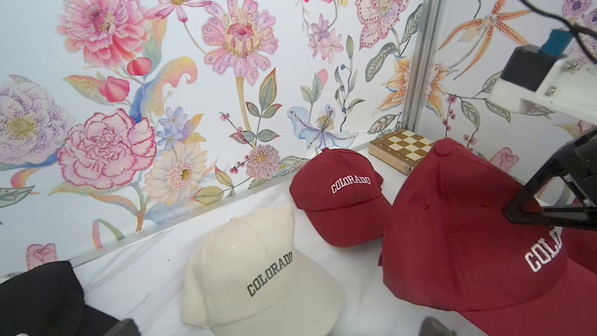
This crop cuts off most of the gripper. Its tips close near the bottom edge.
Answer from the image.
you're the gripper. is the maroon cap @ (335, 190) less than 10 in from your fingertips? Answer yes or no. No.
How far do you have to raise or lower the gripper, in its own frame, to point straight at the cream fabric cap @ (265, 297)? Down by 9.0 in.
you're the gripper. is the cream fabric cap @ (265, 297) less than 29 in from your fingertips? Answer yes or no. Yes.
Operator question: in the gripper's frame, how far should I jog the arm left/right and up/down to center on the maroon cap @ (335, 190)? Right by 4.0 in / down by 6.8 in.
